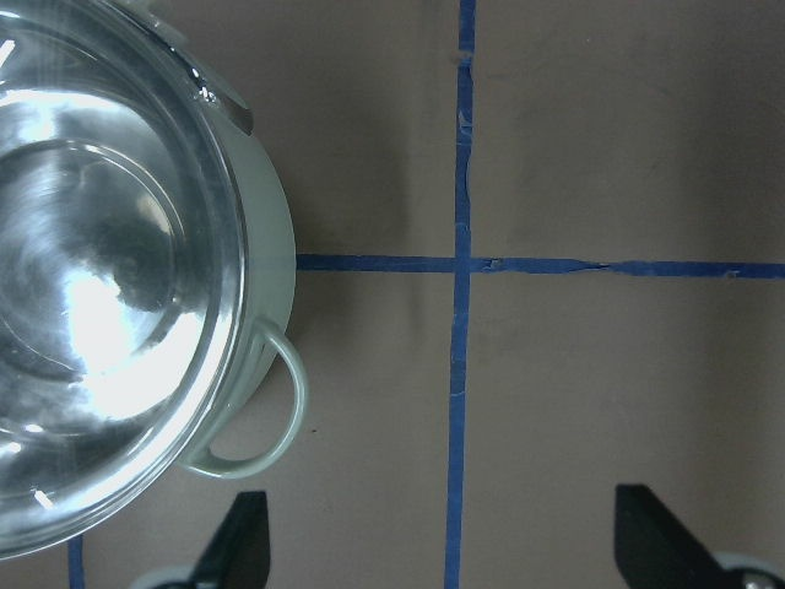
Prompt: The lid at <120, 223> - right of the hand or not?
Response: no

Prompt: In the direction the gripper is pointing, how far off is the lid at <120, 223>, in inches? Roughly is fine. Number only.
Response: 6

